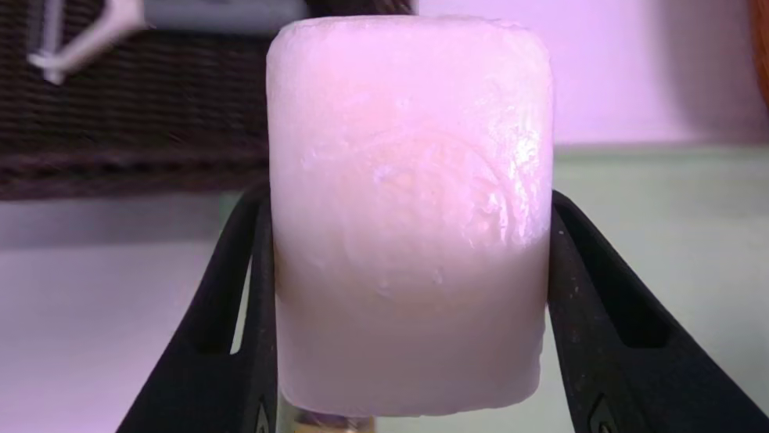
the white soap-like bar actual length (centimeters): 9
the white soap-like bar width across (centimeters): 6
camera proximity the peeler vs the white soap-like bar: white soap-like bar
